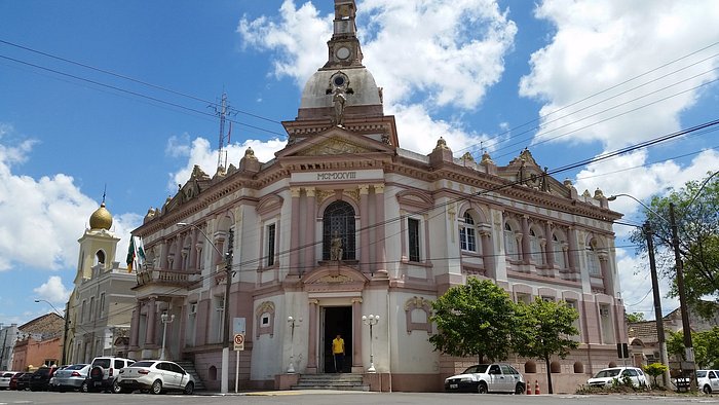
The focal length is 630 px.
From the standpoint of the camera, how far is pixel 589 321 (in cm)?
3878

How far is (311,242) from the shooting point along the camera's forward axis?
30984 millimetres

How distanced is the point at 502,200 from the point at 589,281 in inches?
352

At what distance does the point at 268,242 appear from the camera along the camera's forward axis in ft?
110

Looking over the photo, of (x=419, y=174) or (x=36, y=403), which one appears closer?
(x=36, y=403)

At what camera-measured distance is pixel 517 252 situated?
120 feet

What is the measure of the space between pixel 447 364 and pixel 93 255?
44785mm

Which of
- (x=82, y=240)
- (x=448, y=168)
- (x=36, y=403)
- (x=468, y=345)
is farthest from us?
(x=82, y=240)

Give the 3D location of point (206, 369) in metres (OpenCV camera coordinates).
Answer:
(-8.18, 8.95, 33.91)

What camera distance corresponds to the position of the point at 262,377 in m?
30.8

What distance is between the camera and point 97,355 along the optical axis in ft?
174

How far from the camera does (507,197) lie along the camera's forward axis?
37000 mm

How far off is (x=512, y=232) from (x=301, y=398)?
799 inches

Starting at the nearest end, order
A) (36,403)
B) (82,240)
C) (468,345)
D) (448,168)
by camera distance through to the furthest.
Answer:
(36,403), (468,345), (448,168), (82,240)

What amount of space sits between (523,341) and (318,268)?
9.99m

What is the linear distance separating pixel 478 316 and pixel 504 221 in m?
9.93

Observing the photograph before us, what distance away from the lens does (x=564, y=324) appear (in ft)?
100

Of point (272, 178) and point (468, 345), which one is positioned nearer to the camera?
point (468, 345)

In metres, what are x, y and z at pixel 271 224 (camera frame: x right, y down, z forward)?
(-4.66, 1.17, 33.56)

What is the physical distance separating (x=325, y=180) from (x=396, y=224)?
4196mm

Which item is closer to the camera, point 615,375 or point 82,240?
point 615,375

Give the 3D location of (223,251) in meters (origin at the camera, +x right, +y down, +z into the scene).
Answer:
(-7.82, 2.80, 36.31)

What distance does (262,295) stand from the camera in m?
32.2
